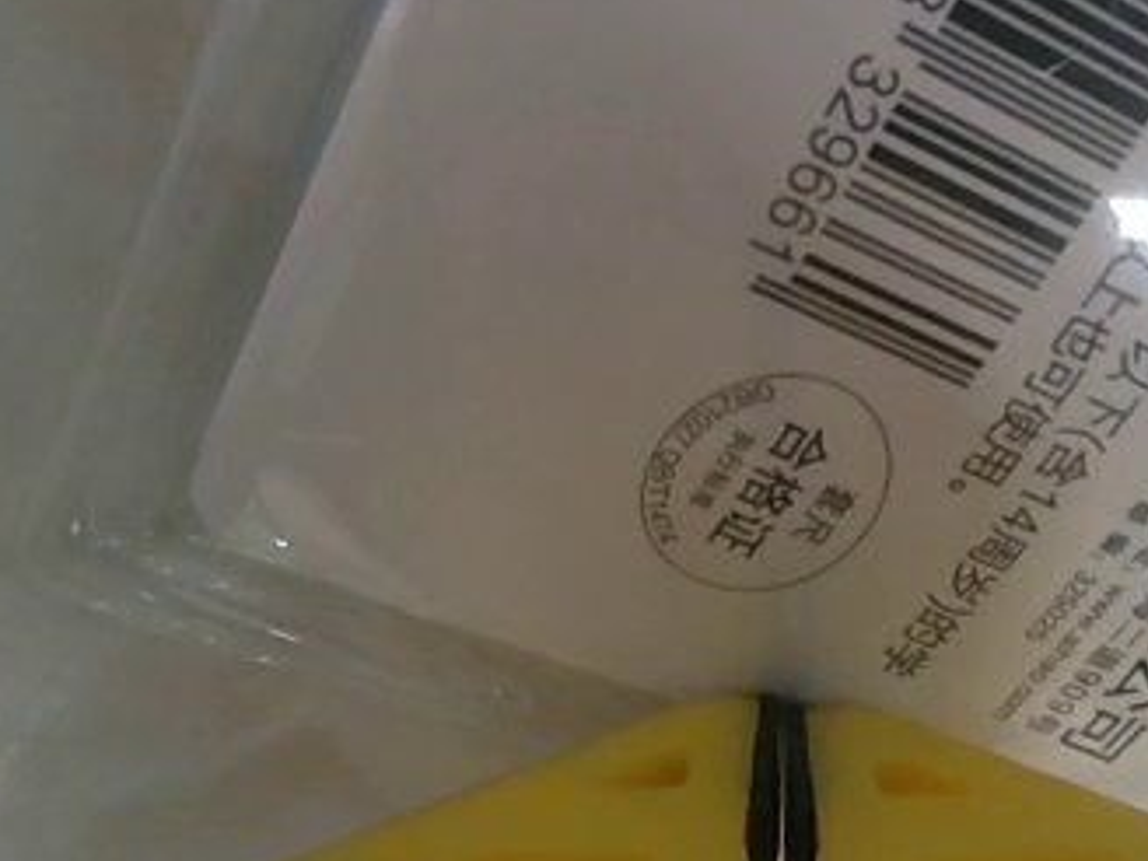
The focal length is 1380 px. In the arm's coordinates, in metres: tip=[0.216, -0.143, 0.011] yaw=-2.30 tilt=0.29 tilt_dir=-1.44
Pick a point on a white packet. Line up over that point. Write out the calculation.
White packet: at (1079, 117)
Where the gripper would land: (786, 769)
Error right in the picture: about 0.017 m
Error up in the picture: about 0.046 m
Picture right, in the arm's axes = (cos(yaw), sin(yaw)) = (cos(-2.30), sin(-2.30)) = (-0.666, -0.746)
Picture up, in the arm's axes = (-sin(yaw), cos(yaw)) = (0.746, -0.666)
Move = error right * picture right + error up * picture up = 0.017 * (-0.666, -0.746) + 0.046 * (0.746, -0.666) = (0.023, -0.043) m
Target = tip + move = (0.216, -0.143) + (0.023, -0.043) = (0.239, -0.186) m
Distance to move = sqrt(0.023^2 + (-0.043)^2) = 0.049 m
Lined up already (within 0.02 m)? 0.049 >= 0.02, so no
